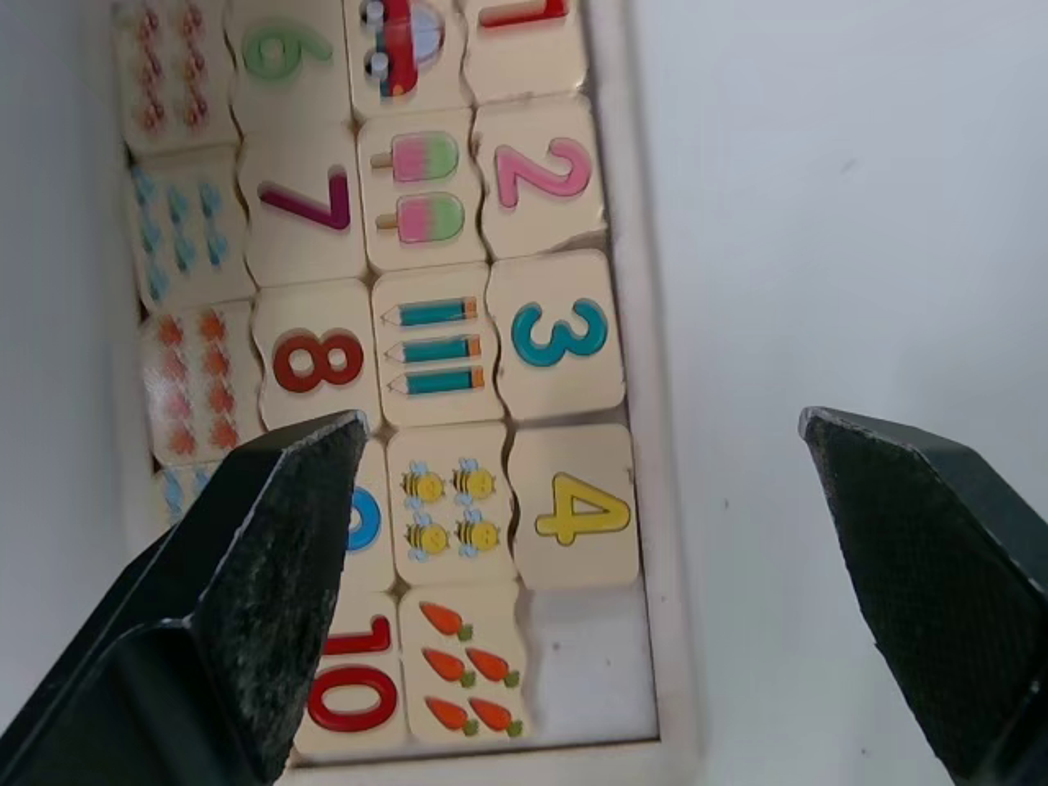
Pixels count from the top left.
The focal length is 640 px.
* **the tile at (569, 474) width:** 26 millimeters.
